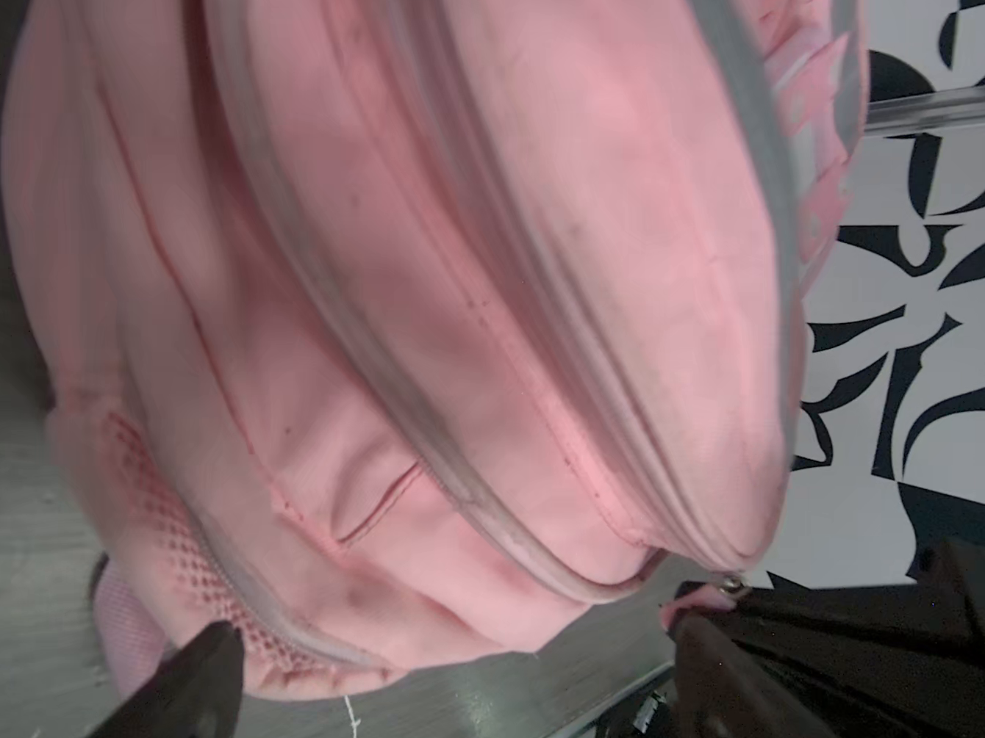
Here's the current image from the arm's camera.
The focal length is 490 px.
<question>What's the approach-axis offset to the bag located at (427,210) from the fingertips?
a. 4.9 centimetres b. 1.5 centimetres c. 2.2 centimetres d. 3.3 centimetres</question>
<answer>d</answer>
